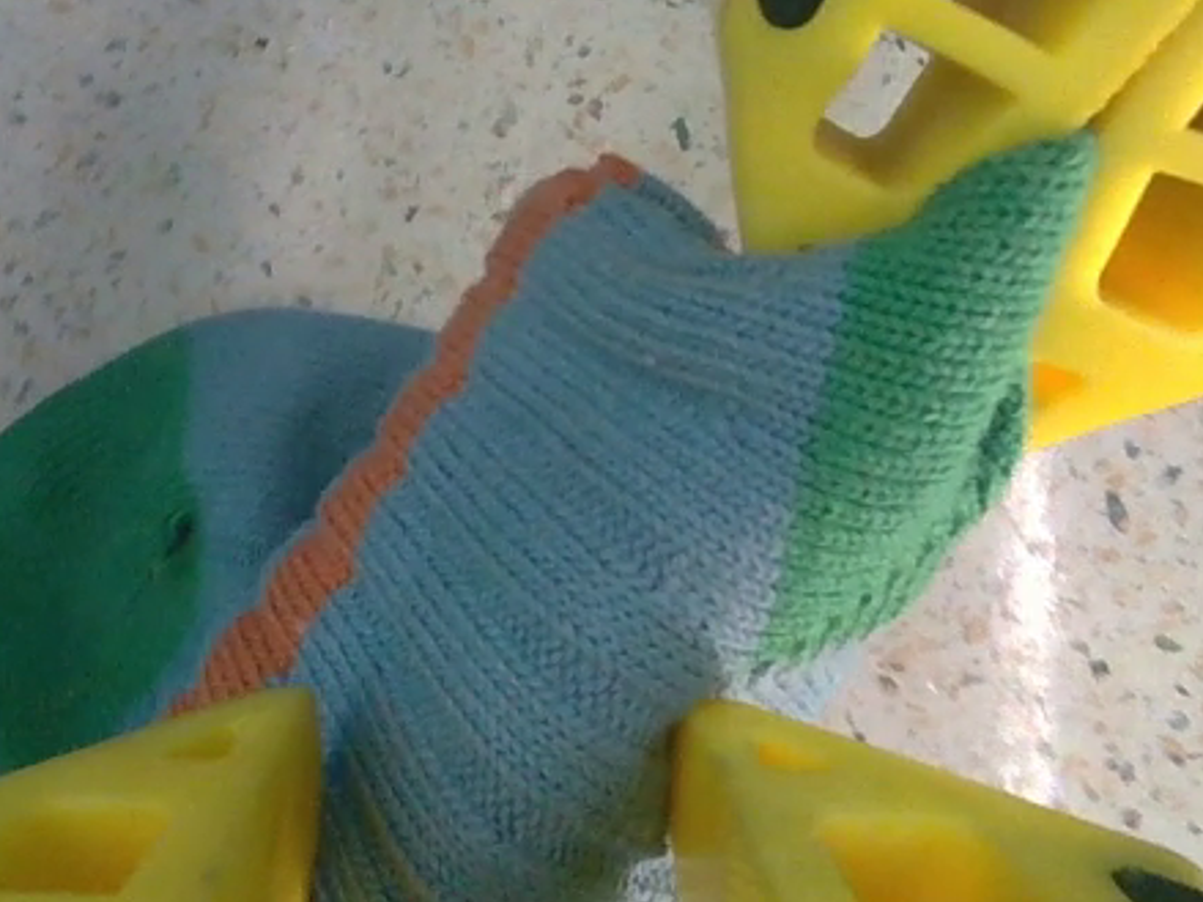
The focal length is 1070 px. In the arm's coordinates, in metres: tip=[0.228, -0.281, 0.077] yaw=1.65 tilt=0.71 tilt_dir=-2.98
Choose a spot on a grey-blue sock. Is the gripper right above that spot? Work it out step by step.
Grey-blue sock: at (557, 535)
Going straight down, the gripper lands at: (488, 760)
Error right in the picture ~ 0.006 m
Error up in the picture ~ 0.019 m
Picture right, in the arm's axes = (cos(yaw), sin(yaw)) = (cos(1.65), sin(1.65)) = (-0.079, 0.997)
Picture up, in the arm's axes = (-sin(yaw), cos(yaw)) = (-0.997, -0.079)
Move = error right * picture right + error up * picture up = 0.006 * (-0.079, 0.997) + 0.019 * (-0.997, -0.079) = (-0.019, 0.004) m
New position = tip + move = (0.228, -0.281) + (-0.019, 0.004) = (0.209, -0.277) m
Length of the move = sqrt((-0.019)**2 + 0.004**2) = 0.019 m
Lined up (within 0.02 m)? 0.019 < 0.02, so yes
